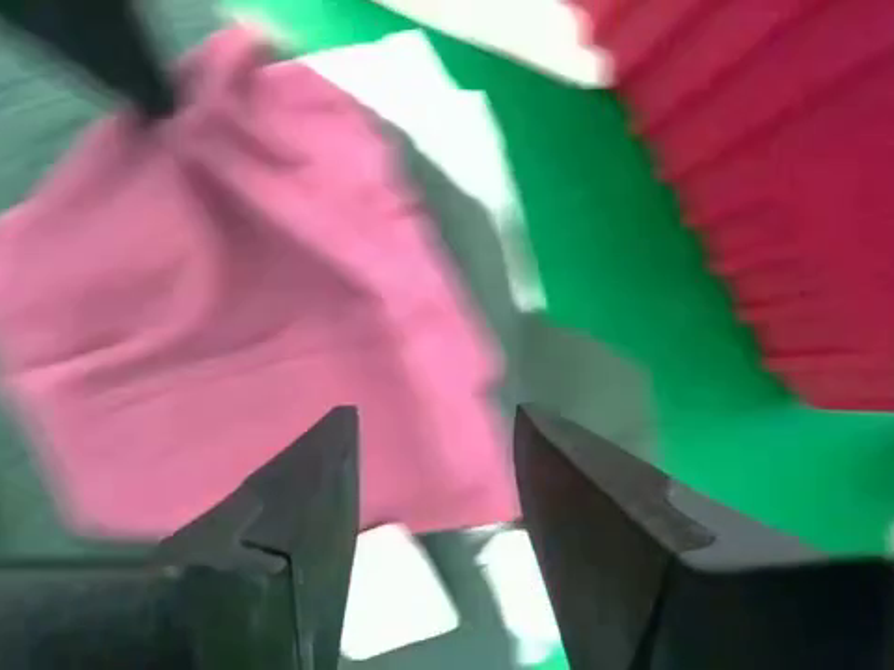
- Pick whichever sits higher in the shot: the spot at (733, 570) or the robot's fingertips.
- The robot's fingertips are higher in the shot.
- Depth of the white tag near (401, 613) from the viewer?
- I'd say 20.0 centimeters.
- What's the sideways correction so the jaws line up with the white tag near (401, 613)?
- 0.3 centimeters to the left, more or less.
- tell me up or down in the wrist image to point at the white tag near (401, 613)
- Down, in the camera frame.
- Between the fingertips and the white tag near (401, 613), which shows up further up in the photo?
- In the photo, the fingertips appear further up.
